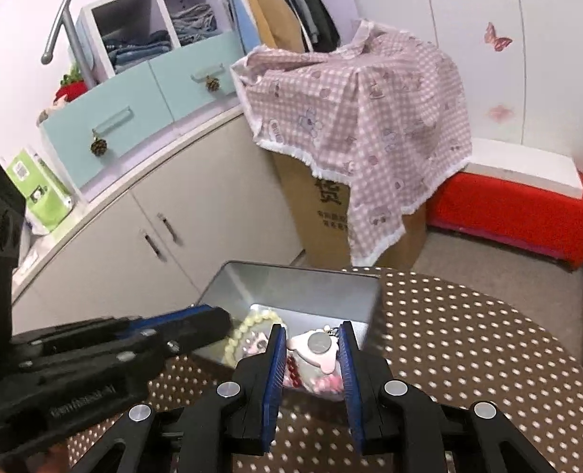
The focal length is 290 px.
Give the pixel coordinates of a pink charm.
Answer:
(317, 350)

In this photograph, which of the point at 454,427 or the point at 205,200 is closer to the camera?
the point at 454,427

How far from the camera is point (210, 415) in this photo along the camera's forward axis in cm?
6.4

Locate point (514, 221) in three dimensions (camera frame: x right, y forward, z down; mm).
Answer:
(881, 916, -84)

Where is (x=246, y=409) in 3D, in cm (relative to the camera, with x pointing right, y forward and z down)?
(-1.3, 7.0, 4.7)

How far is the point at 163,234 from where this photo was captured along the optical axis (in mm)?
806

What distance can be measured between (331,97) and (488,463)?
2.491 feet

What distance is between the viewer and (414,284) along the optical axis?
259 millimetres

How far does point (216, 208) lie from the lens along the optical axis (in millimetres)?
936

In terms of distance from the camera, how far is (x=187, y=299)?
2.984ft

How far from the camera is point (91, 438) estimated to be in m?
0.211

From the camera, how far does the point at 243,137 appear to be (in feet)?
3.106

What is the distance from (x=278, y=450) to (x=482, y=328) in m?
0.194

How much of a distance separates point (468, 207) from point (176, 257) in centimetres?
110.6

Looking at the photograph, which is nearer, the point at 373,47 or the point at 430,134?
the point at 430,134

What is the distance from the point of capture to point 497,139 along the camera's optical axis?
105.8 centimetres

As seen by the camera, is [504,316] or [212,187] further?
[212,187]

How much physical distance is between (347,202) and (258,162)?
34.4cm
